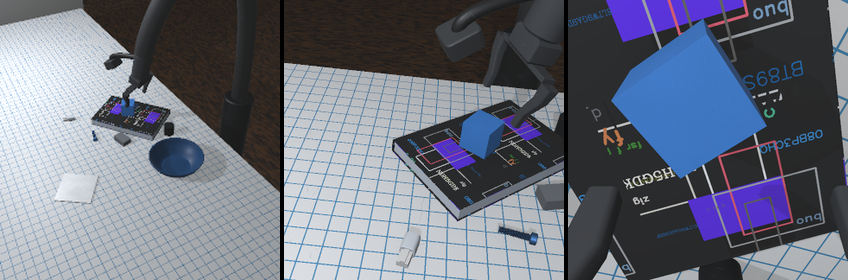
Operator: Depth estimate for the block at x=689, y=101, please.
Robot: 10.3 centimeters
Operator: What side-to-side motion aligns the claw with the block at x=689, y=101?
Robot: left 1.2 centimeters
